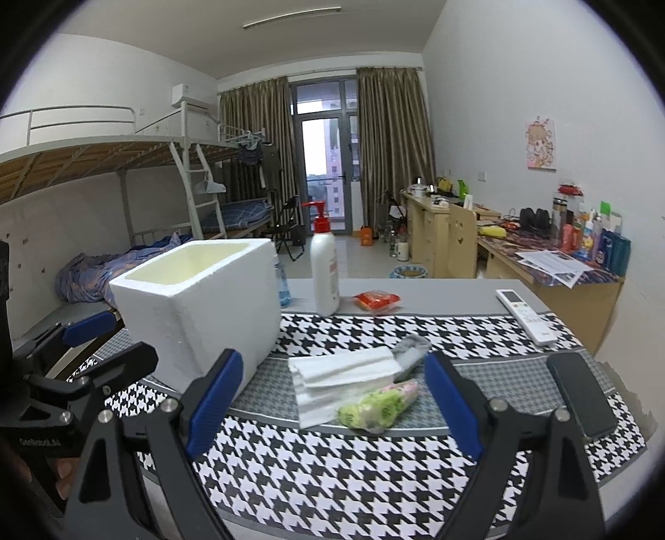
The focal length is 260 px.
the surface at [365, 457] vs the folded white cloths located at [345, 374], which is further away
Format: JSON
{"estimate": "folded white cloths located at [345, 374]"}

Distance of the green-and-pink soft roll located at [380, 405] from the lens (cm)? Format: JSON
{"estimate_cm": 20.6}

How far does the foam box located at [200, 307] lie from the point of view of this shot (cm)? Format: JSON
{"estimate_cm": 20.6}

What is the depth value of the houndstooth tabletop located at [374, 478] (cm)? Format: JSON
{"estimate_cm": 16.9}

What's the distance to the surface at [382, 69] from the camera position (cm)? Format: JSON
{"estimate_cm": 262.0}

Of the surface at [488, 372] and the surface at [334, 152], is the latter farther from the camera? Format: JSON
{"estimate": true}

